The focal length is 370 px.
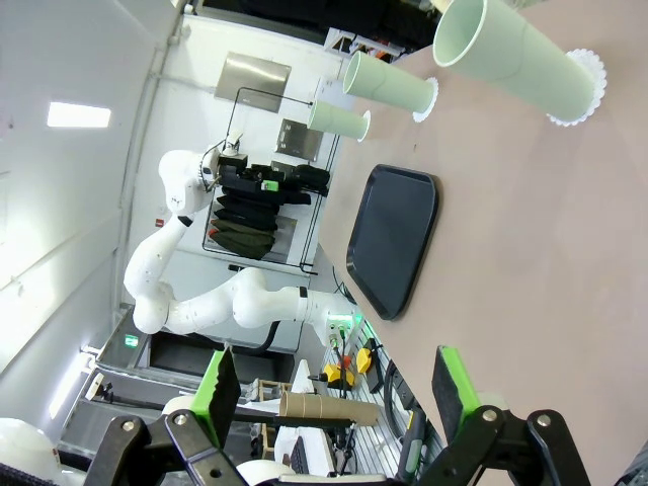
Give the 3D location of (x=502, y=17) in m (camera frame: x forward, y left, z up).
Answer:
(0.231, -0.144, 0.190)

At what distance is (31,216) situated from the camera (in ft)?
6.86

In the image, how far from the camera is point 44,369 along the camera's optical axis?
8.119 feet

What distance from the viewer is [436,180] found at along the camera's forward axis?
0.58 meters

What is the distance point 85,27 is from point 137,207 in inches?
98.97

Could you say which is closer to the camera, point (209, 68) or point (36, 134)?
point (36, 134)

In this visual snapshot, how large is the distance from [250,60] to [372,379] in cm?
410.5

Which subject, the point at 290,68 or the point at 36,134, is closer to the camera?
the point at 36,134

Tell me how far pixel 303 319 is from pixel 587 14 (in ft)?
3.52

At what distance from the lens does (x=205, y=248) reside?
439.0cm

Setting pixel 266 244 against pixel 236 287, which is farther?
pixel 266 244

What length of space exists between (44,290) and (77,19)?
7.075 ft

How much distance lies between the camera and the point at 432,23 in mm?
2095

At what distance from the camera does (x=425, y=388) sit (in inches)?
19.15

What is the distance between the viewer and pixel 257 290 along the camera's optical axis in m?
1.09

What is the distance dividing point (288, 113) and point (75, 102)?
247.9 centimetres

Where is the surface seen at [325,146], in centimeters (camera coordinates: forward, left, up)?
(433.4, 1.0, 127.8)

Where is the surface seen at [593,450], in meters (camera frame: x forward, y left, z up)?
(0.215, -0.225, -0.167)

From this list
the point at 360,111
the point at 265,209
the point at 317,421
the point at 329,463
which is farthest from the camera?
the point at 265,209

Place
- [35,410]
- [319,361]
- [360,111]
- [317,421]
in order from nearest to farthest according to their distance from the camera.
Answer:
1. [317,421]
2. [360,111]
3. [35,410]
4. [319,361]

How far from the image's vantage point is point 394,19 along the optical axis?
2065 mm

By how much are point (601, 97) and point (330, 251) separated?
884 millimetres

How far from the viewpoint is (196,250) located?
14.327 feet
